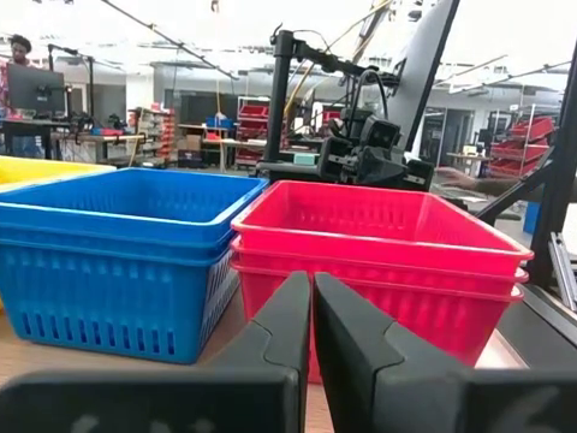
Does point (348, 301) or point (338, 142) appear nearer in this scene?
point (348, 301)

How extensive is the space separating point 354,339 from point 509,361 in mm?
423

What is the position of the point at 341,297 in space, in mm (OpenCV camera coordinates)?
(12, 18, 87)

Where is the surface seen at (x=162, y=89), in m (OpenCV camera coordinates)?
(-1.694, -1.703, 5.176)

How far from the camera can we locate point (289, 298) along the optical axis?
87 millimetres

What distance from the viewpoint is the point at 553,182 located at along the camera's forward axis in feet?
2.38

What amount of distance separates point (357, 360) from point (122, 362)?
320mm

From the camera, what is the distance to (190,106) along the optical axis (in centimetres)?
526.5

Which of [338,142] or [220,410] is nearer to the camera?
[220,410]

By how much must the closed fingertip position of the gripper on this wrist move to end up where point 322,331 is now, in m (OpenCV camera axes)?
(0.001, 0.006, -0.020)

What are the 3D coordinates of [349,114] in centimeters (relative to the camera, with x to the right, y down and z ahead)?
(9.4, -15.9, 61.6)

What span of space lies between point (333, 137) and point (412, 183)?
15.3 centimetres

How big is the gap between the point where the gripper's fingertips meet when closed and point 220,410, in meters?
0.07

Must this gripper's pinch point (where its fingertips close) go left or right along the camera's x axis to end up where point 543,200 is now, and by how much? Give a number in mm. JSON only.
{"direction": "right", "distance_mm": 473}

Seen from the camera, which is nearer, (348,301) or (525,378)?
(525,378)

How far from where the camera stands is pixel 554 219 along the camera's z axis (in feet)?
2.37

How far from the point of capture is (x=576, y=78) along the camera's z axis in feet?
2.46

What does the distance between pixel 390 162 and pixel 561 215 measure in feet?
1.20

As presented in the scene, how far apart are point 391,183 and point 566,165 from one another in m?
0.35

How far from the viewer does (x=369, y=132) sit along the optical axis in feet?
1.94

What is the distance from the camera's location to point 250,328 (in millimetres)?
71

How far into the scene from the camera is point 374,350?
64 mm

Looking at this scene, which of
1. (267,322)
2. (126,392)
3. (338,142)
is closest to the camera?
(126,392)

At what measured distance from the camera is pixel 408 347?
0.07 meters

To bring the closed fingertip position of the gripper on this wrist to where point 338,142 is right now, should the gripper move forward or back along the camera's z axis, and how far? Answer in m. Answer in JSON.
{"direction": "forward", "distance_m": 0.511}

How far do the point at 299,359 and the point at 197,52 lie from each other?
5.52 m

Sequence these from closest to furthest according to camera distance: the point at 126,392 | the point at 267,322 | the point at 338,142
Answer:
the point at 126,392 → the point at 267,322 → the point at 338,142
